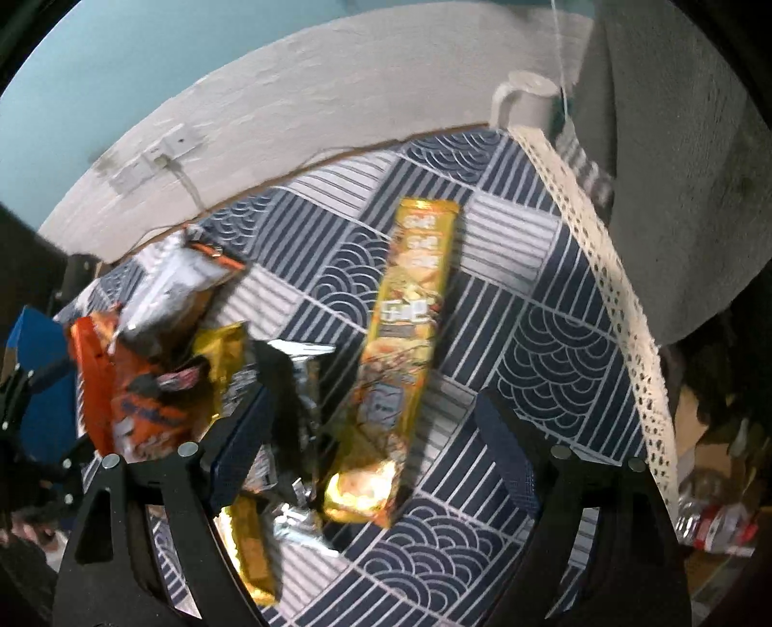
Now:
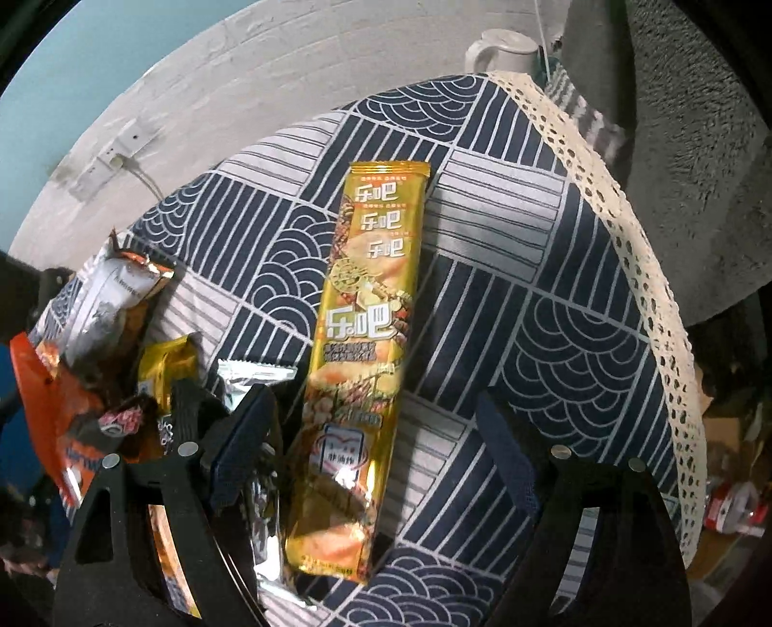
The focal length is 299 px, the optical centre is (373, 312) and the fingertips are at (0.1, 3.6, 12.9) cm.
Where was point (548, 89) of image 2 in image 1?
[558, 140]
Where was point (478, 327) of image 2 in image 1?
[487, 324]
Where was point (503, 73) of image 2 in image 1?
[521, 128]
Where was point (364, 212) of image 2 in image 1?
[410, 235]
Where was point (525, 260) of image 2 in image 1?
[524, 278]
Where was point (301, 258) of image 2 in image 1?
[357, 265]
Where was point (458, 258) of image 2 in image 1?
[475, 274]
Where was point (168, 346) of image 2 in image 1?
[221, 330]
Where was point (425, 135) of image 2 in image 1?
[456, 178]
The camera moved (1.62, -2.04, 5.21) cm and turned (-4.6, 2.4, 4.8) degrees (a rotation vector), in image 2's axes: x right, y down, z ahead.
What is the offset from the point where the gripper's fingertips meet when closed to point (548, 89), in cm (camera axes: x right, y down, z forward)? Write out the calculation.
Match in image 1: (558, 140)
Lens distortion: too large to triangulate
Estimated depth ≈ 15.1 cm
Right of the camera ≈ 13.5 cm
Down from the camera ≈ -17.2 cm
From the fingertips = (right, down, depth) − fingertips = (13.5, -17.2, 15.1) − (0.1, 3.6, 12.9) = (13.4, -20.8, 2.2) cm
Between the fingers? no
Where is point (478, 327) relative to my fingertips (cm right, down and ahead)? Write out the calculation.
Match in image 1: (487, 324)
Lens distortion: small
With the camera's turn undone = (487, 324) rotated by (4.6, -2.4, -4.8) degrees = (473, 291)
Disparity in y = 291 − 327 = -36 px
Pixels from centre = 291 − 312 = -21 px
Depth = (focal length × move down − pixels from centre × move ahead) / disparity = (299 × (-2.04) − (-21) × 5.21) / (-36) = (-609.96 − (-109.41)) / (-36) = -500.55 / (-36) = 13.9 cm
Right of the camera ≈ 5.1 cm
Down from the camera ≈ 0.7 cm
From the fingertips = (right, down, depth) − fingertips = (5.1, 0.7, 13.9) − (0.1, 3.6, 12.9) = (5.0, -2.9, 1.0) cm
Between the fingers? no
